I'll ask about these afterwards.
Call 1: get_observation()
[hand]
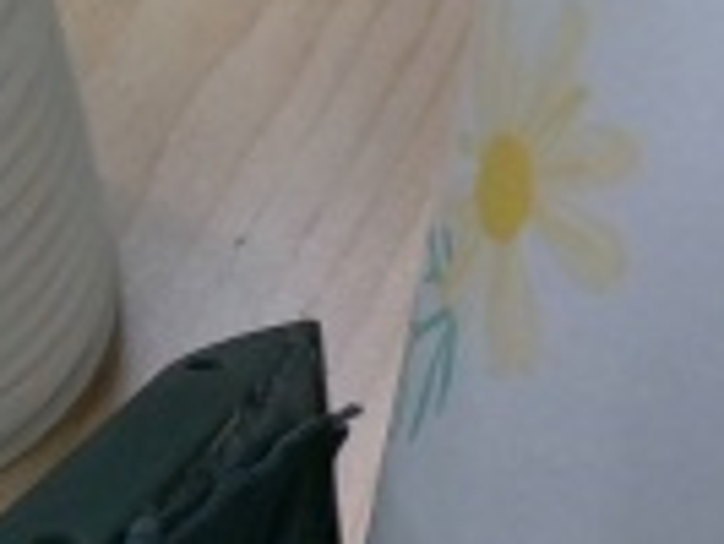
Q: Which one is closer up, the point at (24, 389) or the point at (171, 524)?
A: point at (171, 524)
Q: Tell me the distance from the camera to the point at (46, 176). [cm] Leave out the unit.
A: 15.1
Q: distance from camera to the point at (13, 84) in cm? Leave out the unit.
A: 13.8
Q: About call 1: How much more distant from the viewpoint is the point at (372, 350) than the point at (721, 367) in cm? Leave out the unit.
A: 13.3
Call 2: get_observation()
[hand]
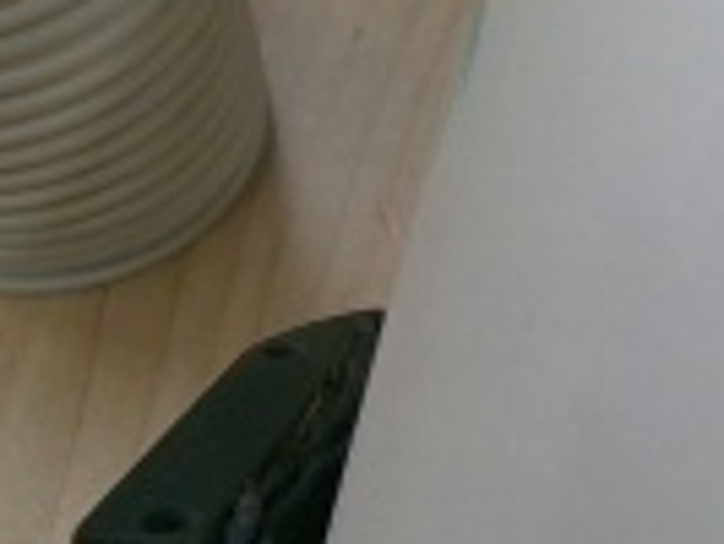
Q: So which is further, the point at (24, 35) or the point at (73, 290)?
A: point at (73, 290)
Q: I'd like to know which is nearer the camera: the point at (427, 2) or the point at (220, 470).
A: point at (220, 470)
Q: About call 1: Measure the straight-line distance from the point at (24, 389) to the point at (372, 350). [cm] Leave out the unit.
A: 4.9
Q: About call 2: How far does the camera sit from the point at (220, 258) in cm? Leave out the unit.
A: 21.3
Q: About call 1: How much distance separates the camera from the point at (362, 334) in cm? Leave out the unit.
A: 18.9
